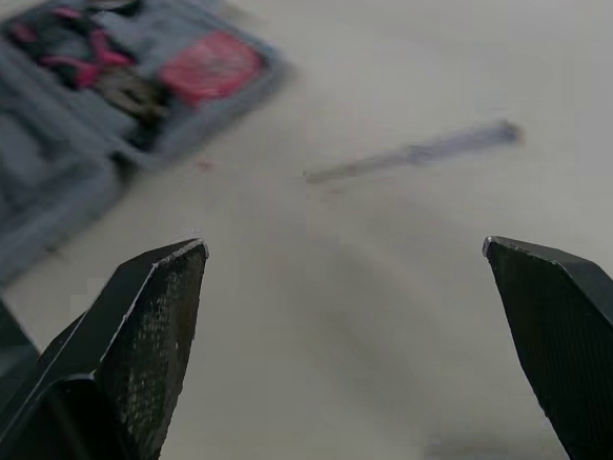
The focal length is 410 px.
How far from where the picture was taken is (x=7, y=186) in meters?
0.226

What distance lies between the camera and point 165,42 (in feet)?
0.937

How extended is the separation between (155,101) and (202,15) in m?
0.095

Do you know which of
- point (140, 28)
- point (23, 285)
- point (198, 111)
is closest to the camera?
point (23, 285)

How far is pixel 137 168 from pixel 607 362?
0.774ft

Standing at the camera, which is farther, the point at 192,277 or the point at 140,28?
the point at 140,28

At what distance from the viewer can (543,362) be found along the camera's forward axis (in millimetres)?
76

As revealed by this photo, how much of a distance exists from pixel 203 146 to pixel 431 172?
133mm

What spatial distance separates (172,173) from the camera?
0.775 feet

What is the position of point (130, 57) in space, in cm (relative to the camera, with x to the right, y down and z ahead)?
(-12.0, -11.8, 27.8)

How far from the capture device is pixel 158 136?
0.779 feet

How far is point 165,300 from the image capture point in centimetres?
7.3

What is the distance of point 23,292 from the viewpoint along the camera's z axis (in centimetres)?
20.4

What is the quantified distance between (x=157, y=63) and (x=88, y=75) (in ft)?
0.149

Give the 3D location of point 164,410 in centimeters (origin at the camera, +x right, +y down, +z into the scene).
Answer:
(-2.5, 3.1, 7.1)

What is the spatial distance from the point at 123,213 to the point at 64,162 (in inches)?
1.99

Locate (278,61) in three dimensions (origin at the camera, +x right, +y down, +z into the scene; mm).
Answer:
(-19, -110, 267)

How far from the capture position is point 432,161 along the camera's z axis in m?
0.229

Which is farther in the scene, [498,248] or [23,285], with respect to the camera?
[23,285]

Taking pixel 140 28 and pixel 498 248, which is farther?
pixel 140 28

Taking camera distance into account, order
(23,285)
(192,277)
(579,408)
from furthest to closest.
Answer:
(23,285)
(192,277)
(579,408)

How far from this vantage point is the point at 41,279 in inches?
8.12

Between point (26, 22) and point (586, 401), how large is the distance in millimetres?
399
